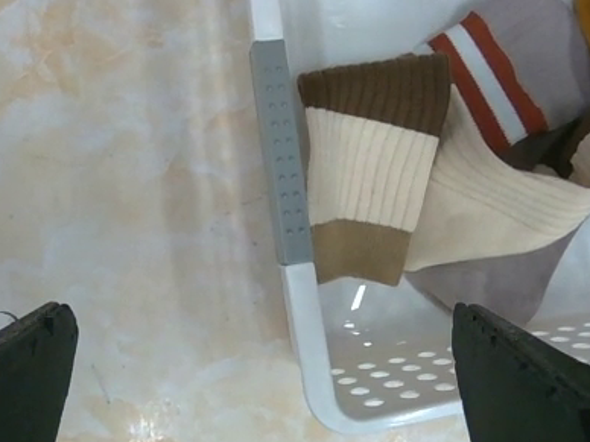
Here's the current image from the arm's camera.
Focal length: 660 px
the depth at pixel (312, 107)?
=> 272 millimetres
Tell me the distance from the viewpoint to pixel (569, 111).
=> 333 millimetres
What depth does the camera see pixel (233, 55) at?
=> 312 millimetres
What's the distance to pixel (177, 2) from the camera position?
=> 306 millimetres
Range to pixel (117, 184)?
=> 298 millimetres
